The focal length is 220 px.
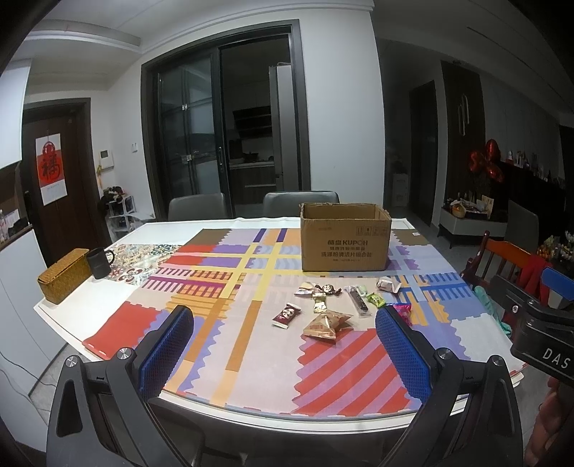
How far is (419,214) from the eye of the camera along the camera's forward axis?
2.991 metres

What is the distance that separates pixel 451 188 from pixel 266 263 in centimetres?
266.7

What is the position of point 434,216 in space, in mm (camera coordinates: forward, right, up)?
(2500, 2059, 386)

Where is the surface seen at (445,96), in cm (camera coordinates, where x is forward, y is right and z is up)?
(163.7, 192.4, 176.3)

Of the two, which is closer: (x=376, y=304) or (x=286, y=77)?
(x=376, y=304)

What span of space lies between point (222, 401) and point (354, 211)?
596mm

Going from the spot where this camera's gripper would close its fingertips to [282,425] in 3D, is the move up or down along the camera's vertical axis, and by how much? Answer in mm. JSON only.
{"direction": "down", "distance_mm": 219}

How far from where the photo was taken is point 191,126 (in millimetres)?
1694

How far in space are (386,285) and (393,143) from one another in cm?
370.5

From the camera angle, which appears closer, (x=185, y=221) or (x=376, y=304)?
(x=376, y=304)

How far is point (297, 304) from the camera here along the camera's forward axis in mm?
480

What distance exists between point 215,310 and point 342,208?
0.459 m

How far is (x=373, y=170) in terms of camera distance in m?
1.555

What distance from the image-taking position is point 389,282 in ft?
1.556

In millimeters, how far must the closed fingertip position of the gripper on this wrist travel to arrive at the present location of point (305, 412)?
240

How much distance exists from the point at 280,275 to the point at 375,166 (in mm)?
1375

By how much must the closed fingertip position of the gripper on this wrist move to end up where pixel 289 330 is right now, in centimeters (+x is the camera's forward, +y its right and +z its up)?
(28.0, 1.0, -13.3)

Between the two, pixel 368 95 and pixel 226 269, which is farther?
pixel 368 95

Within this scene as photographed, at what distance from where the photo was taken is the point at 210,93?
1539mm

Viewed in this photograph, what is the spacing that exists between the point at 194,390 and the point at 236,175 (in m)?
3.764

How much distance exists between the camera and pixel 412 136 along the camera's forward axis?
2866mm

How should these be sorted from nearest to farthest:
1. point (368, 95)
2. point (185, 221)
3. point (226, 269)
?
1. point (226, 269)
2. point (185, 221)
3. point (368, 95)

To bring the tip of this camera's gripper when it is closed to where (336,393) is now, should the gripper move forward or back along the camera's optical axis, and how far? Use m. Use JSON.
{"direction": "forward", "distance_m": 0.143}

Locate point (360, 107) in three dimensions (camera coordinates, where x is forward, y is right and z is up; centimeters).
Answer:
(135.3, 57.3, 102.5)

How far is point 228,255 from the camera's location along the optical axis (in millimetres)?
714

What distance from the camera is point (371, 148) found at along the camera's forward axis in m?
1.483

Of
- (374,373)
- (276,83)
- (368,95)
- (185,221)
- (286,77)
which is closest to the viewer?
(374,373)
